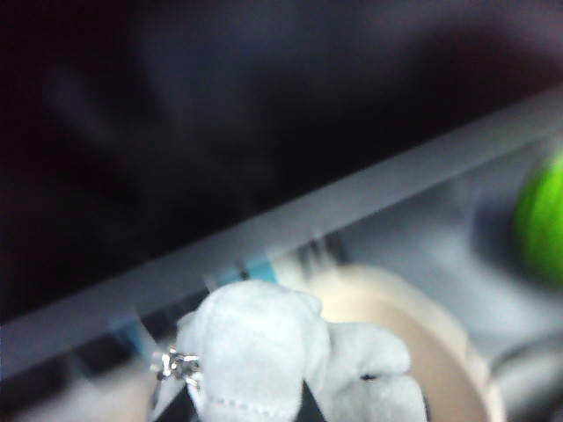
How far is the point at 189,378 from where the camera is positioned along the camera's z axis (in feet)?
0.286

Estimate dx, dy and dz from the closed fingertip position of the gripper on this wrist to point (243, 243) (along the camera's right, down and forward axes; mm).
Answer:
(-5, -28, 32)

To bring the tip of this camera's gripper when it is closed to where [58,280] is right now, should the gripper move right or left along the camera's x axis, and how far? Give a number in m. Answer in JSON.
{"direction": "left", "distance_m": 0.049}

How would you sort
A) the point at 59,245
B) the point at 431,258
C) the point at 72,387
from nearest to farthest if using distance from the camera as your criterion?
the point at 59,245, the point at 72,387, the point at 431,258

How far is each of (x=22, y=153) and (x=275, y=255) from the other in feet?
0.622

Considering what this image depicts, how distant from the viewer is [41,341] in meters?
0.114

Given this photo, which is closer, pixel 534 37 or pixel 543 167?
pixel 534 37

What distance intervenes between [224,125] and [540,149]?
0.318 metres

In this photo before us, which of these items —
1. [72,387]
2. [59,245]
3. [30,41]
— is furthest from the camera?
[72,387]

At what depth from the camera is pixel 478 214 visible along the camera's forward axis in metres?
0.284

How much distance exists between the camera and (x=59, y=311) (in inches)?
4.34

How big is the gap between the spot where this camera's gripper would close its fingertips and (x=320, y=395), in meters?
0.027

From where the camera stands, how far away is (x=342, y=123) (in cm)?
11.2

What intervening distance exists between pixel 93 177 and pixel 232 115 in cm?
3.3

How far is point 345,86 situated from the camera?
10.3cm

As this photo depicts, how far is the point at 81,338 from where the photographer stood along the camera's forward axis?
0.396ft

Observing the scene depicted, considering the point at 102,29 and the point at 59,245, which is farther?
the point at 59,245

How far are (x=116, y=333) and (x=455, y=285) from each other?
20.2 centimetres

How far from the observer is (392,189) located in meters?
0.145

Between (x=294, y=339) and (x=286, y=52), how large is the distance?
0.065 m

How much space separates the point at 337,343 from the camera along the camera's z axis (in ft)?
0.382

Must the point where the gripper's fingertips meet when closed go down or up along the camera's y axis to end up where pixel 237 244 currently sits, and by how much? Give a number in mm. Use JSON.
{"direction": "up", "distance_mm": 28}

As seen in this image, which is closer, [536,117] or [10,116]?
[10,116]

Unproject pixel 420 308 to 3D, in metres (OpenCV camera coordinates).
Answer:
(0.068, 0.049, 0.205)

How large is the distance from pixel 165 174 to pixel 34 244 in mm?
33

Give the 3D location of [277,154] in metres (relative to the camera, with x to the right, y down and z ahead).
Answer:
(-0.003, -0.016, 0.108)

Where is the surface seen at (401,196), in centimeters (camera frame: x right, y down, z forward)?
(4.2, -0.6, 15.0)
